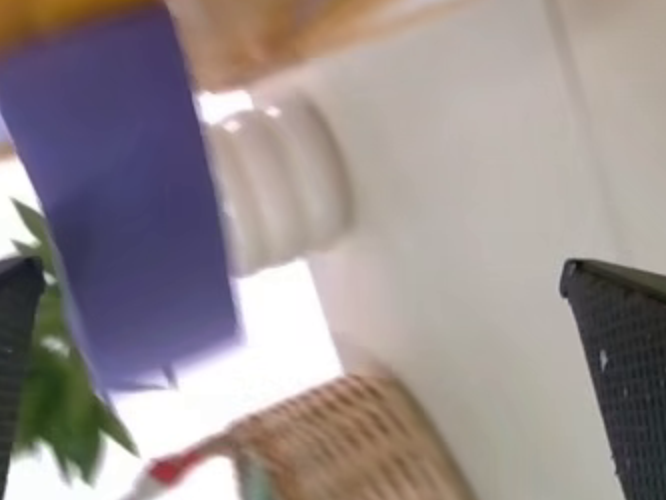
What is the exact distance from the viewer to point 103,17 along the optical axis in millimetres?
82

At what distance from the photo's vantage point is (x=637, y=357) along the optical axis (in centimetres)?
9.4

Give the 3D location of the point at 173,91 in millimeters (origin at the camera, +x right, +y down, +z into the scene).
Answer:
(-19, -18, 90)

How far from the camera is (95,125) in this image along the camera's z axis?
0.087 meters

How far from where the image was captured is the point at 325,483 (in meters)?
0.449

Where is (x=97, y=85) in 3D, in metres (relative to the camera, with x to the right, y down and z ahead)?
(-0.026, -0.019, 0.086)

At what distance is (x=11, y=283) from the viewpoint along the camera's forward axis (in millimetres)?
84

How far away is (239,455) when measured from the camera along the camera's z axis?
45.6 centimetres

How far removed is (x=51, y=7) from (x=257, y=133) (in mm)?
378

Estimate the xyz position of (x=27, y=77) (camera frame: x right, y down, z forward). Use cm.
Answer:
(-3.3, -1.9, 8.2)

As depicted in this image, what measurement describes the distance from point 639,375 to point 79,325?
0.221ft

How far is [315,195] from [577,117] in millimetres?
229

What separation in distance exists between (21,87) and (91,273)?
0.025 metres

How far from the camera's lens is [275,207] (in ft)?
1.524

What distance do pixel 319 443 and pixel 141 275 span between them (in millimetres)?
378

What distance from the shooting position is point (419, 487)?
450 mm

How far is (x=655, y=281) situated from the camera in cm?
9.7
